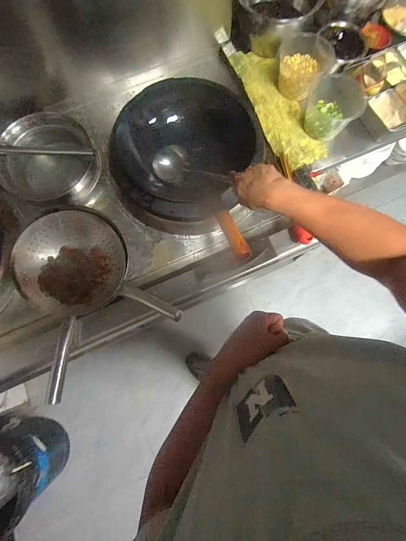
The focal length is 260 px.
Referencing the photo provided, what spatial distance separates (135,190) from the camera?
2.623 ft

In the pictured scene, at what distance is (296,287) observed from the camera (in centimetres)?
140.8

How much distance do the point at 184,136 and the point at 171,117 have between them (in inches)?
2.50

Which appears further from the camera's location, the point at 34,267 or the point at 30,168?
the point at 30,168

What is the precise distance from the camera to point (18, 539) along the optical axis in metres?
1.22

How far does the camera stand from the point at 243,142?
79.3 centimetres

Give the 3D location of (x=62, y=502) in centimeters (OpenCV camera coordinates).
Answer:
(-67.7, 112.0, 127.5)

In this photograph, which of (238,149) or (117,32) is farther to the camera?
(117,32)

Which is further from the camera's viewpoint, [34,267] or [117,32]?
[117,32]

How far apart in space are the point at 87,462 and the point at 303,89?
6.090 ft

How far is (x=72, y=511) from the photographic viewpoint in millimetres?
1295

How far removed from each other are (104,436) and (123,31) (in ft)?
5.99

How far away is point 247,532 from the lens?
0.644 ft

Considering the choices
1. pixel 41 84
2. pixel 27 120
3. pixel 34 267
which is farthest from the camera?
pixel 41 84

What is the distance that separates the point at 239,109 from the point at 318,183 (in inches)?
28.89

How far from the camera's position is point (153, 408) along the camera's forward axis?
1397mm

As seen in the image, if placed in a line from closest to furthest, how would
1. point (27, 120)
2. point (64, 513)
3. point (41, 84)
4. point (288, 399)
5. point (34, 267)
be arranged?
point (288, 399) → point (34, 267) → point (27, 120) → point (41, 84) → point (64, 513)

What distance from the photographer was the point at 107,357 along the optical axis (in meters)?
1.37

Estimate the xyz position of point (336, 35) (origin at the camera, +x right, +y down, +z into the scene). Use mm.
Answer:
(455, -805, 904)

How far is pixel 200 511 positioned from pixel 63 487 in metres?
1.49

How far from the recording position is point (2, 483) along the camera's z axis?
1.09 metres

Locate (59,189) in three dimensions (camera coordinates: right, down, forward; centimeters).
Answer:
(-51.5, -29.1, 95.0)

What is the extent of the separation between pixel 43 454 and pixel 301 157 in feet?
4.87
